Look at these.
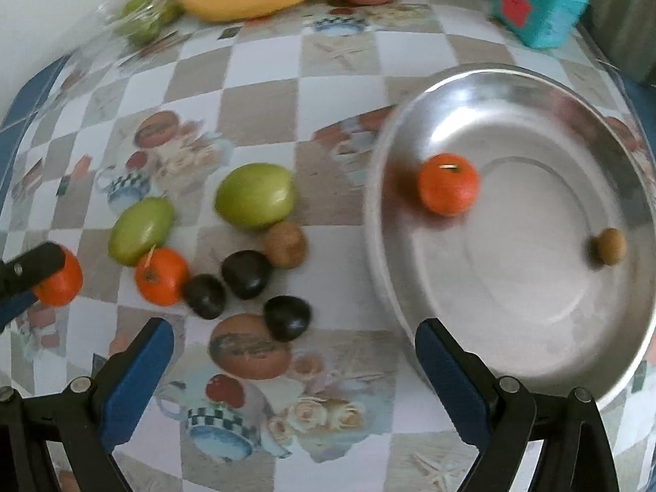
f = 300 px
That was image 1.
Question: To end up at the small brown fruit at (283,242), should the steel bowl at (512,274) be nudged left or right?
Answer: left

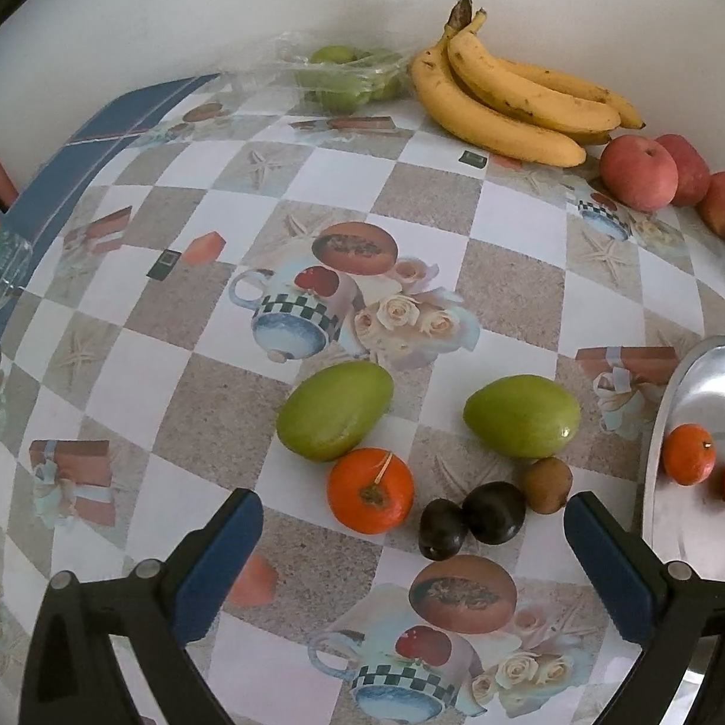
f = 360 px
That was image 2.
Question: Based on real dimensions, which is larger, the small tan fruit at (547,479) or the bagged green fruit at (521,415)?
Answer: the bagged green fruit

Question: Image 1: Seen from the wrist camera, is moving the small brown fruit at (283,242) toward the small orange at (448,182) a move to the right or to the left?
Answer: right

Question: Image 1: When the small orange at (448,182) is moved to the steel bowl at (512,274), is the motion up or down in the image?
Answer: down

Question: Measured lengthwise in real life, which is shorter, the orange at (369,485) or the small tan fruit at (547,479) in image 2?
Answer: the small tan fruit

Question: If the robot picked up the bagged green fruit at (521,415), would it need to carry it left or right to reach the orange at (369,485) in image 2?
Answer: left

